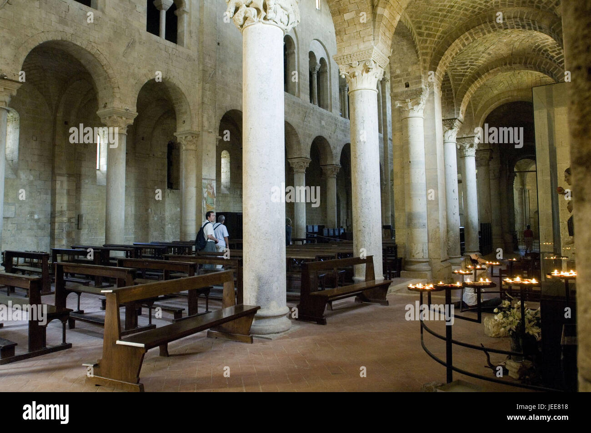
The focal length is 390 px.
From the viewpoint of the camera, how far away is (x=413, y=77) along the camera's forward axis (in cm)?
1034

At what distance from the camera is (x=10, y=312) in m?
6.49

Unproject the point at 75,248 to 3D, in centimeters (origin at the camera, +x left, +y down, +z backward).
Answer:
(651, 94, -1162)

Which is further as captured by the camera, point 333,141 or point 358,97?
point 333,141

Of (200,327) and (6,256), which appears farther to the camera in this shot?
(6,256)

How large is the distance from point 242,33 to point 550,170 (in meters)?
4.69

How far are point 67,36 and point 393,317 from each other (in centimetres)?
1162

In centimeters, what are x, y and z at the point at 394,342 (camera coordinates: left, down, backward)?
(-117, 149, -462)

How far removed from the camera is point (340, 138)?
22656 millimetres

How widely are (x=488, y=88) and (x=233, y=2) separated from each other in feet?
48.2

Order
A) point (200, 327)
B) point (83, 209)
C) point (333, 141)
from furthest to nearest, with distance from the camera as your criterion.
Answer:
point (333, 141) > point (83, 209) > point (200, 327)

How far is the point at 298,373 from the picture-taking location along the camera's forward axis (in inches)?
142

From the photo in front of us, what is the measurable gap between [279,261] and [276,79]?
2.33 meters

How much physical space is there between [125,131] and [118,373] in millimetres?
10806

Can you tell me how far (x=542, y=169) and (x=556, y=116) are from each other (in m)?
0.75

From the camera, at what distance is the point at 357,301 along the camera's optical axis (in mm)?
7156

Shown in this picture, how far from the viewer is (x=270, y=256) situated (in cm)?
482

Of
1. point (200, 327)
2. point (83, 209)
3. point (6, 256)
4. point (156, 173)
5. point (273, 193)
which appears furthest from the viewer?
point (156, 173)

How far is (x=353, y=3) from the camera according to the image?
8047 mm

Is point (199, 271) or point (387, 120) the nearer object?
point (199, 271)

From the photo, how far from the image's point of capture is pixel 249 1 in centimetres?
496

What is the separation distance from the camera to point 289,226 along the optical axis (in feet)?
49.9

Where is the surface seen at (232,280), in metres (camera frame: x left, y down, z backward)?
(0.78, 0.80, -4.91)
